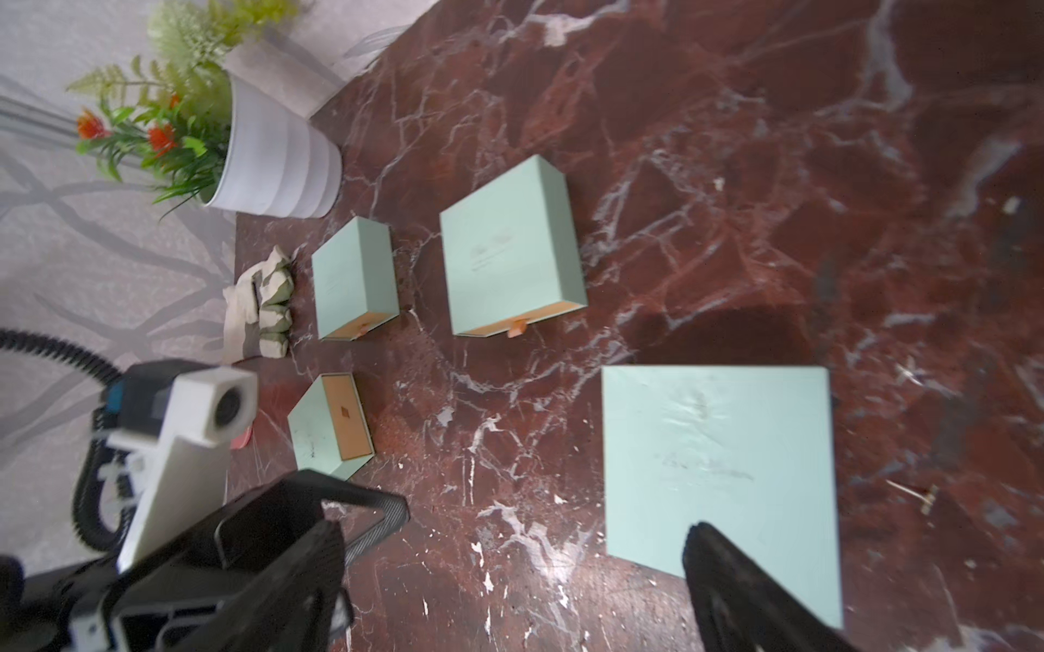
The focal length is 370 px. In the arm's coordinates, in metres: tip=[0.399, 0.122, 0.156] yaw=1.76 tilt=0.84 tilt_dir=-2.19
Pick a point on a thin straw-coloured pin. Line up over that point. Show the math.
Thin straw-coloured pin: at (919, 495)
Going straight down, the gripper lands at: (648, 458)
Offset right in the picture: about 0.099 m
Offset up in the picture: about -0.007 m
Picture right, in the arm's axes = (cos(yaw), sin(yaw)) = (cos(1.76), sin(1.76)) = (-0.188, 0.982)
Picture up, in the arm's axes = (-sin(yaw), cos(yaw)) = (-0.982, -0.188)
Move = offset right * picture right + offset up * picture up = 0.099 * (-0.188, 0.982) + (-0.007) * (-0.982, -0.188) = (-0.012, 0.099) m
Target = tip + move = (0.399, 0.122) + (-0.012, 0.099) = (0.387, 0.221) m
Distance to move = sqrt((-0.012)^2 + 0.099^2) = 0.100 m
Lined up to begin with (within 0.02 m)? 0.100 >= 0.02, so no
